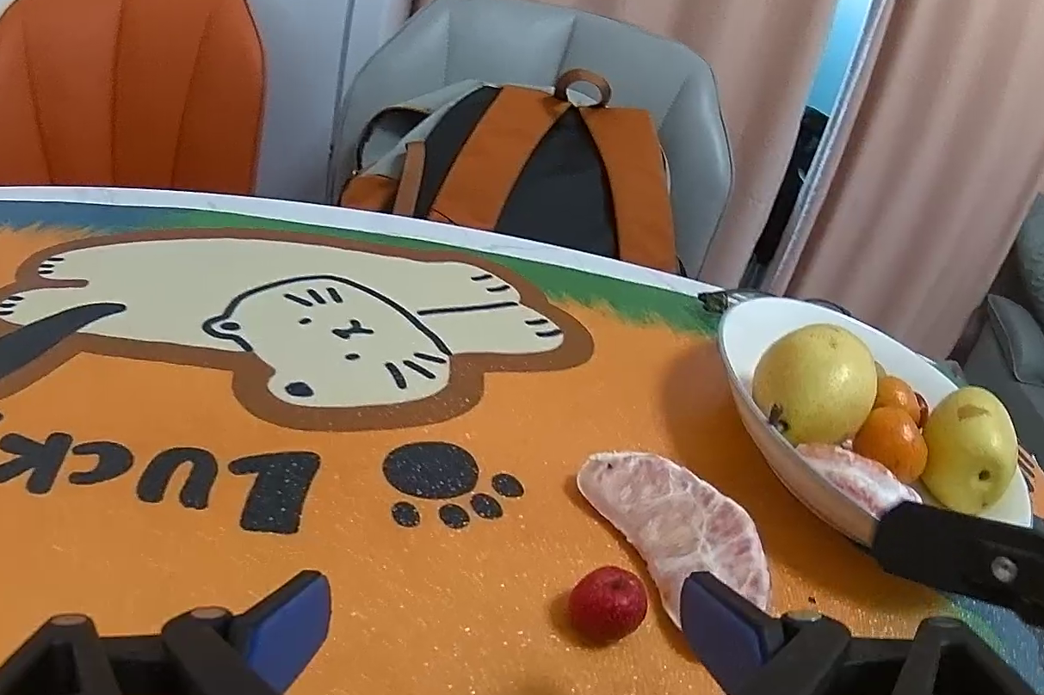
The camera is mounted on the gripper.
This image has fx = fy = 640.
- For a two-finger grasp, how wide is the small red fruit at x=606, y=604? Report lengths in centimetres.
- 2.8 centimetres.
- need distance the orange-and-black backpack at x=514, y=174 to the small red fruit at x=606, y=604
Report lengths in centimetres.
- 53.1 centimetres.
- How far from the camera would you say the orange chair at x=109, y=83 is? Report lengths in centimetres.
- 69.4 centimetres.
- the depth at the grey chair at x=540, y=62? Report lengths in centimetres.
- 71.3 centimetres.
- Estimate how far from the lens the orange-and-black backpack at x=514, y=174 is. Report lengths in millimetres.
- 623 millimetres.
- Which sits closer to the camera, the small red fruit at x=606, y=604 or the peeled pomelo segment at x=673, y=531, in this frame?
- The small red fruit.
